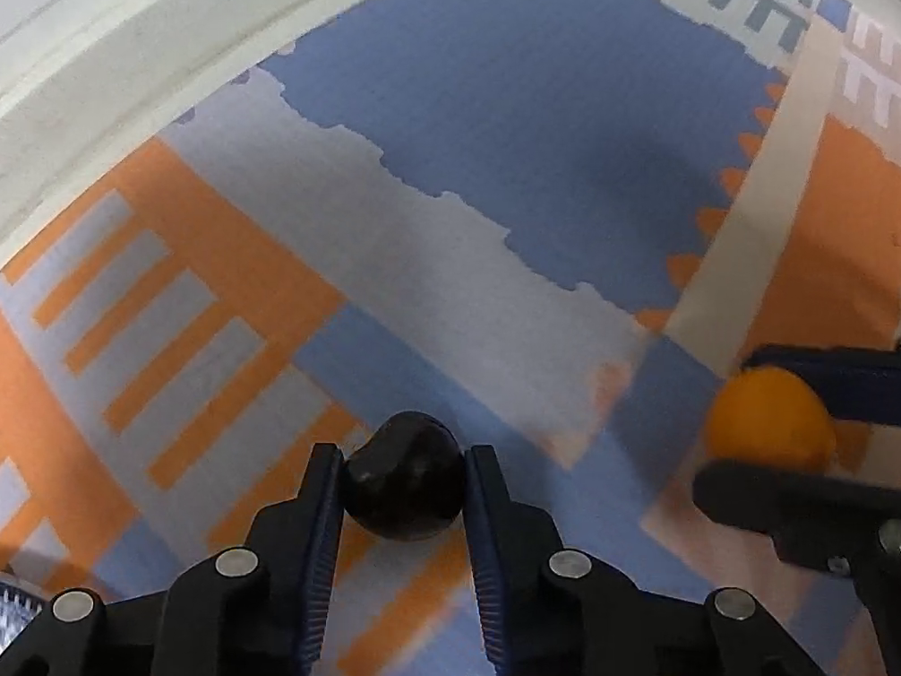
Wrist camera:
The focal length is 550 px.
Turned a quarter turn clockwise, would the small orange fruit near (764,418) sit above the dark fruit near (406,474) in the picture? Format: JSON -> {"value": "no"}
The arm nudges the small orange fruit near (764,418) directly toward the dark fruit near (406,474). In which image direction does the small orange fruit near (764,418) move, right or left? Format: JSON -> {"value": "left"}
